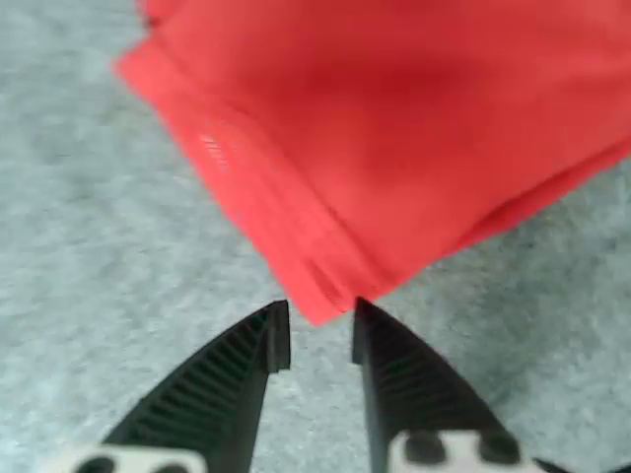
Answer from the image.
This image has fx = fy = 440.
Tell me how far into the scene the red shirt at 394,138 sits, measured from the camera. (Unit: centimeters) 18.6
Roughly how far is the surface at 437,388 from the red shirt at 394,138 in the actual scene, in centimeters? 11.9
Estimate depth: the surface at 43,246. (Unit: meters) 0.206
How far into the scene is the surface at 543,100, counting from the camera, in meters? 0.180
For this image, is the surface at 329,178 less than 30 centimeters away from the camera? yes
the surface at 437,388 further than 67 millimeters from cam yes
